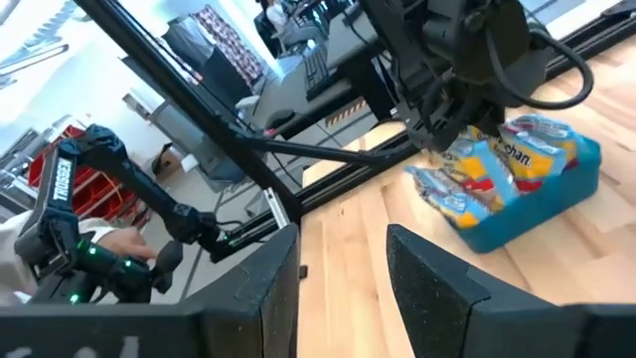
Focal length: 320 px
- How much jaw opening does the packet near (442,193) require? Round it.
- 0.04 meters
